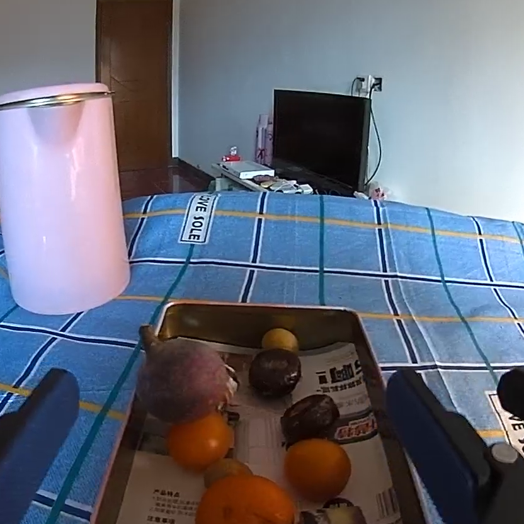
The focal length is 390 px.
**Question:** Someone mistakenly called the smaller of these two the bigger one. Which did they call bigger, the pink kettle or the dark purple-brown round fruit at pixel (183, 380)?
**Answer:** the dark purple-brown round fruit

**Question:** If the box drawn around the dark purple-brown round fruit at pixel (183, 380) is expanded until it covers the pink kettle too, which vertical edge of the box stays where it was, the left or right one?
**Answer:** right

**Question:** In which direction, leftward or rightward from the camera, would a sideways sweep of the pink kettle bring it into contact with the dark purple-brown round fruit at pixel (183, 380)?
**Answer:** rightward

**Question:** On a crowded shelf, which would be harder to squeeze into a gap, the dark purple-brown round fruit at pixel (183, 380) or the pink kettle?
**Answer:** the pink kettle

